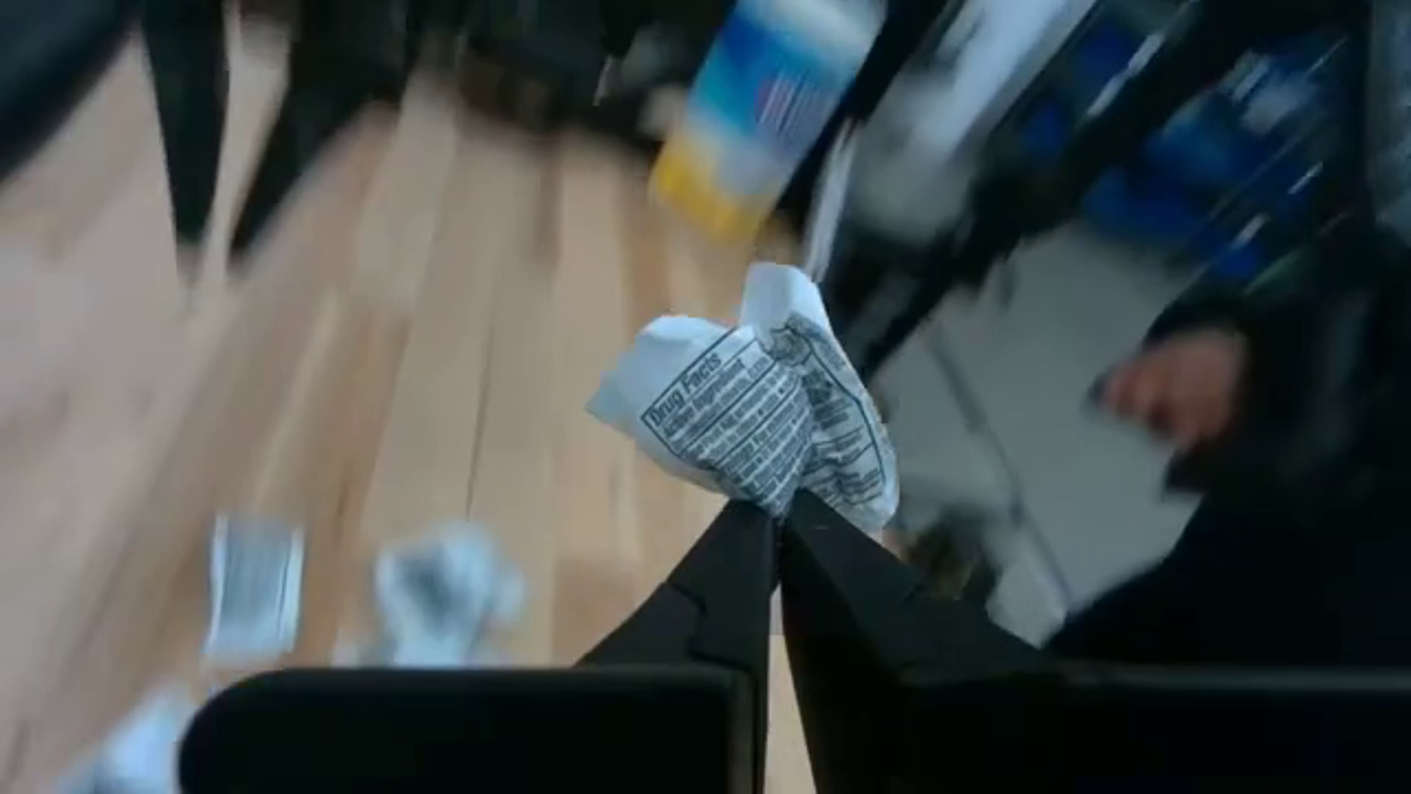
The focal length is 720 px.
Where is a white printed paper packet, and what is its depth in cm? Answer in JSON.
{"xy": [737, 400], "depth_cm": 10.7}
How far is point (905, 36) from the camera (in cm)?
60.5
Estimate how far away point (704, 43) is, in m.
0.595
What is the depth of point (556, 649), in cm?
31.6
